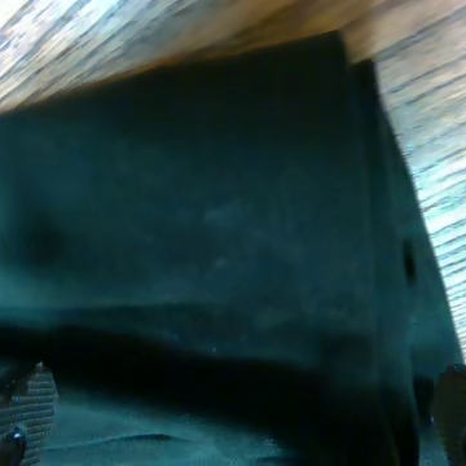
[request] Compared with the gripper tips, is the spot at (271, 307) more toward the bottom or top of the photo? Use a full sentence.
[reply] The spot at (271, 307) is nearer the top of the photo than the gripper tips.
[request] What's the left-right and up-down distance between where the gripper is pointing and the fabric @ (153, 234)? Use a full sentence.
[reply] The alignment correction needed for the fabric @ (153, 234) in the end effector's frame is 2.6 cm to the left and 2.1 cm up.
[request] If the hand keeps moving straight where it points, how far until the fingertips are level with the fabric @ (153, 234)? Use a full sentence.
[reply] Counting only the direction the gripper points, the fabric @ (153, 234) is ahead of the jaw tips by 3.6 cm.
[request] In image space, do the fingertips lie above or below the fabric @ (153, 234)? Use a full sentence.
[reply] The fingertips appear below the fabric @ (153, 234) in the photo.
